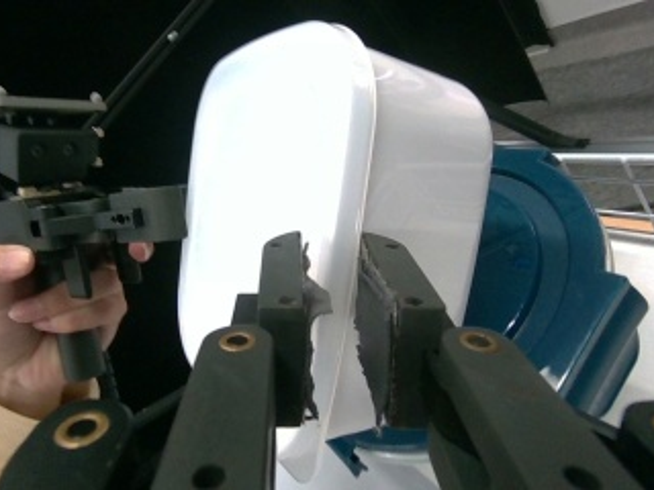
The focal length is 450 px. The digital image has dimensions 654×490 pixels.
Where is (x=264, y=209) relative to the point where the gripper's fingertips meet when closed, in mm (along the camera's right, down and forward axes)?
(-21, -18, 35)

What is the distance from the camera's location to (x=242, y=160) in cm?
16.0

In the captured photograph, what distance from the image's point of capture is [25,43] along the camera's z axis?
91.8 cm

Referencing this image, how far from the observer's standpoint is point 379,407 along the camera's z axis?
8.2 cm

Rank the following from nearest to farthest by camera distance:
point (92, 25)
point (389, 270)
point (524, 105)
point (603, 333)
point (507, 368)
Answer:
point (507, 368), point (389, 270), point (603, 333), point (92, 25), point (524, 105)

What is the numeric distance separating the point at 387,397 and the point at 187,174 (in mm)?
1163

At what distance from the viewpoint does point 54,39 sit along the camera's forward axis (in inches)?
37.28

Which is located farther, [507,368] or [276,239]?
[276,239]

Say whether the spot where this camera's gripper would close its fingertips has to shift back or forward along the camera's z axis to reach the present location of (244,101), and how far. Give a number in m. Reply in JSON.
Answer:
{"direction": "forward", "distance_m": 0.041}

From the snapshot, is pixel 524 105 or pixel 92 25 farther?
pixel 524 105

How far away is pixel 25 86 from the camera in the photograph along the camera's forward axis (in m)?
0.928

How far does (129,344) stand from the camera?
115.5cm

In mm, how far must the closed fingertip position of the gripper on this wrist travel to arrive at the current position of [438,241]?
40

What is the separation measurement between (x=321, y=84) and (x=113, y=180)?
3.512 ft

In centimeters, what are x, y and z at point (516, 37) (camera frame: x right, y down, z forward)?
(53.6, -59.3, 130.3)

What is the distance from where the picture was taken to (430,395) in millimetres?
73

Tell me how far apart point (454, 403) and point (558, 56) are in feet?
6.247

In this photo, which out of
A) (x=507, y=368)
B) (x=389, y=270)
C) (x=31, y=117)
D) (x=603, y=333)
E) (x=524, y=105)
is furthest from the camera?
(x=524, y=105)

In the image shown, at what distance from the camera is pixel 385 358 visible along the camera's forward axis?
0.078 m

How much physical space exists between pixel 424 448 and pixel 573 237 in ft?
0.301

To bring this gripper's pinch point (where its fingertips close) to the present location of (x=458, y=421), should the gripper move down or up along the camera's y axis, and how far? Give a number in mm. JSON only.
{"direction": "down", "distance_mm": 19}

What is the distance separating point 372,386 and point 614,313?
0.101 meters

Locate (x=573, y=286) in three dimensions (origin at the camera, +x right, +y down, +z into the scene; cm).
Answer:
(8.2, 1.4, 15.5)

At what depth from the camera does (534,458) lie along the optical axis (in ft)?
0.158

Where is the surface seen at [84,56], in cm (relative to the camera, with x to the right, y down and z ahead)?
(-56.3, -44.0, 98.6)

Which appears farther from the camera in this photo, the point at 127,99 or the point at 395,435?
the point at 127,99
